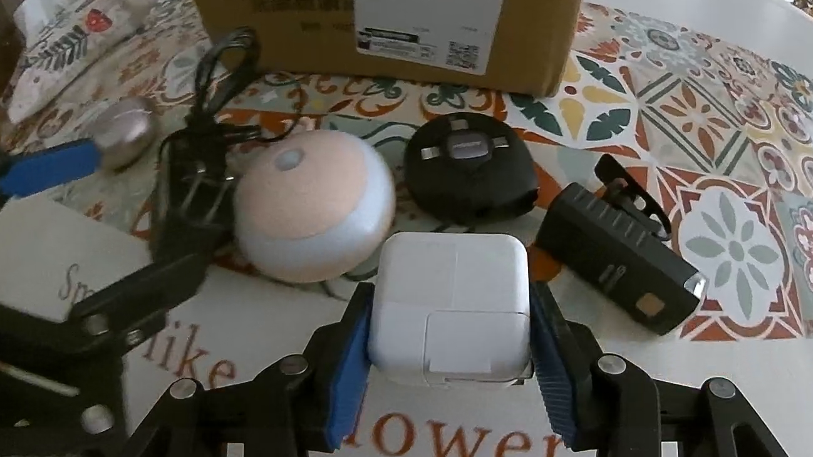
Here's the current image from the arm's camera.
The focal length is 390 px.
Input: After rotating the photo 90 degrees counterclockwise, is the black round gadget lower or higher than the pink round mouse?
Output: higher
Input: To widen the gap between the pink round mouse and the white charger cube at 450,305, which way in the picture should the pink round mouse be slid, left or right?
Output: left
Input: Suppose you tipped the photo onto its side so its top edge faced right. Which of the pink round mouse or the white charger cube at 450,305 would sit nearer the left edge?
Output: the white charger cube
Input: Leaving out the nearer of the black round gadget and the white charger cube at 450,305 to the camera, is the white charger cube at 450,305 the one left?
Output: no
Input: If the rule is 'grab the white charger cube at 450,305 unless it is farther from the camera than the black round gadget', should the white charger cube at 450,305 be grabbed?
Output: yes
